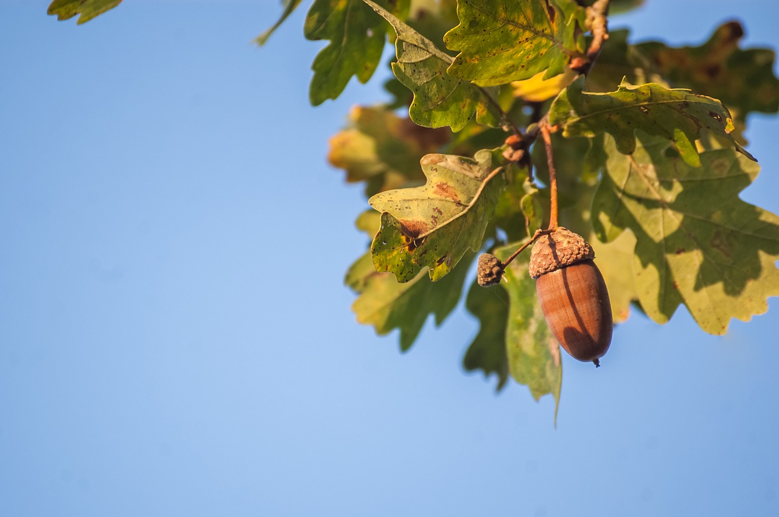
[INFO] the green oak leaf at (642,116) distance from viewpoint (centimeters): 25.9
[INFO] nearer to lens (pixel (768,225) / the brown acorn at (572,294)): brown acorn at (572,294)
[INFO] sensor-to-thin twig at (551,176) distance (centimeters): 26.0
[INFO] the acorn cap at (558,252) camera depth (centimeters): 24.7
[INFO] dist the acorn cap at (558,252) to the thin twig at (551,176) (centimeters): 2.2
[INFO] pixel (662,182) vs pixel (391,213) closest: pixel (391,213)
